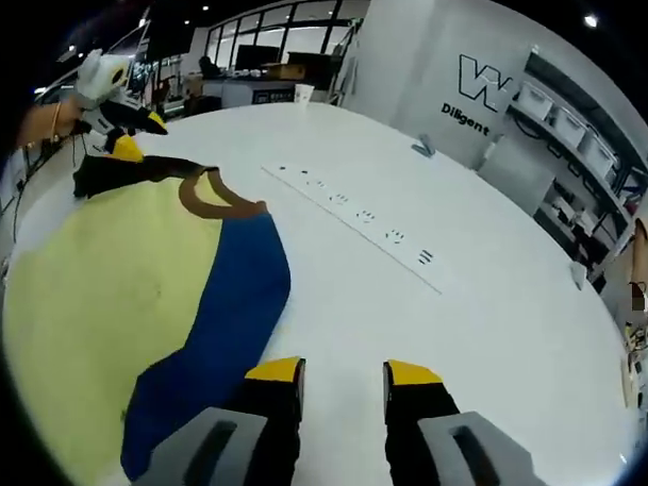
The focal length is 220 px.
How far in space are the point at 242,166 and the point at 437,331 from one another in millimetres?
326

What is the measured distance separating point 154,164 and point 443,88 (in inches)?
98.78

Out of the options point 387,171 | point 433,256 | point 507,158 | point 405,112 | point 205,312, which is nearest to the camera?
point 205,312

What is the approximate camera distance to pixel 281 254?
0.187 metres

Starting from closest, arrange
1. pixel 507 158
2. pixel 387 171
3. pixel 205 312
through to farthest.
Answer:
pixel 205 312 < pixel 387 171 < pixel 507 158

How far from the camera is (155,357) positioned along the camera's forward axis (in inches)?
4.18

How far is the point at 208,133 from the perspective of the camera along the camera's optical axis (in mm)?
407

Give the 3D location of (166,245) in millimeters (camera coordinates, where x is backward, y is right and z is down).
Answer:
(-176, -150, -1)

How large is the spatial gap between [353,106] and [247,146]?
7.659 feet

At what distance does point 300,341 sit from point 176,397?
97mm

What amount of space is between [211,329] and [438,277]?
222 mm

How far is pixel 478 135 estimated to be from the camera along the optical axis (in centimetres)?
167.4

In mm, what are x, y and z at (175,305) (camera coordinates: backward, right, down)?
(-138, -113, 45)

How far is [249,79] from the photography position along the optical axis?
5.354 ft

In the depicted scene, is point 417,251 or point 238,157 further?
point 238,157

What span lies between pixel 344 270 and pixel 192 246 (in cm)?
14.3

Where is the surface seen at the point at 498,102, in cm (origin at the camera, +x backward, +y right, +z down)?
(-135.5, 163.5, -141.7)

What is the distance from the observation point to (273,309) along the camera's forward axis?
0.506 feet

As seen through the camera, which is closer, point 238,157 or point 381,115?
point 238,157

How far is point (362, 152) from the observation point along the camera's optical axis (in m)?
0.442

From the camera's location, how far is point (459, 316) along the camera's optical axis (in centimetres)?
18.6

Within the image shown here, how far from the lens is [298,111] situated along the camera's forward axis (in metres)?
0.647

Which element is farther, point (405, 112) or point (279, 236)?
point (405, 112)
